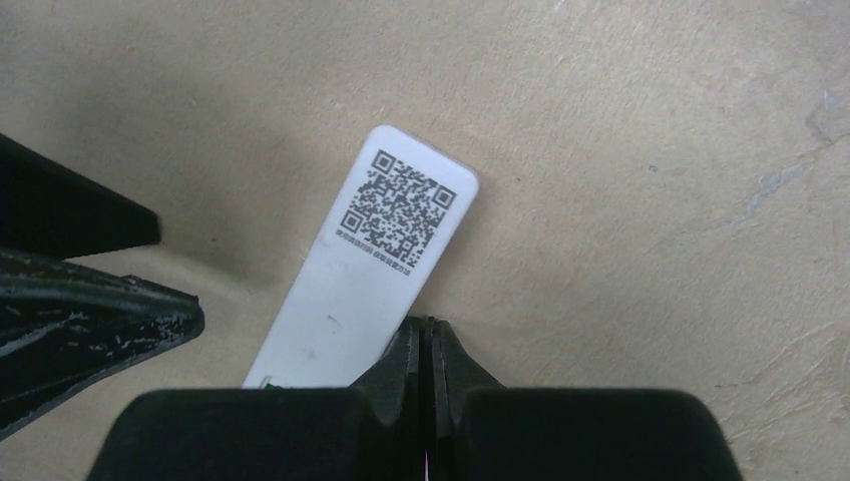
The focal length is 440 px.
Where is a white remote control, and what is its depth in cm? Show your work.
Position in the image: (408, 190)
Endpoints: (309, 252), (411, 304)
Apparent size = √((411 − 309)² + (304 − 252)²) = 114 px
Real size ≈ 3.4 cm
Depth = focal length × real size / apparent size = 440 × 3.4 / 114 = 13.1 cm
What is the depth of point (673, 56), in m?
0.13
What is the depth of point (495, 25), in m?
0.13
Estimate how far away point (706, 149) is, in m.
0.14
